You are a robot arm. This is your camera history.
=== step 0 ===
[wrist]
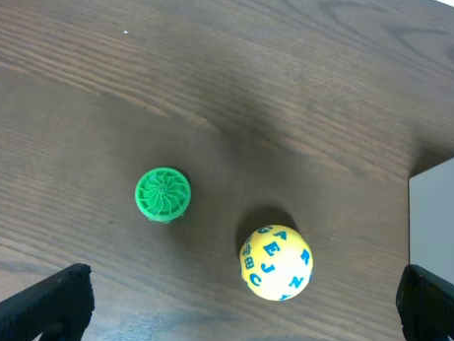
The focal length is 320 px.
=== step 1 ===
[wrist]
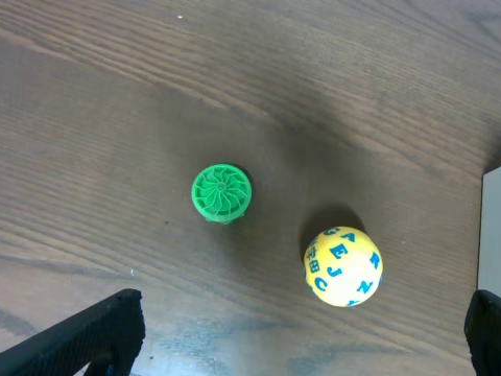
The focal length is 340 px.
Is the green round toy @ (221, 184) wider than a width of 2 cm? Yes.
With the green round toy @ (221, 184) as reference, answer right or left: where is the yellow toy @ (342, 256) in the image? right
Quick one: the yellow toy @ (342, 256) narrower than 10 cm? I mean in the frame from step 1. Yes.
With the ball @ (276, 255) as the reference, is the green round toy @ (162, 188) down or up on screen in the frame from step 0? up
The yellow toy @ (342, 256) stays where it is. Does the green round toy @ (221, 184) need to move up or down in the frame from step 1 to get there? down
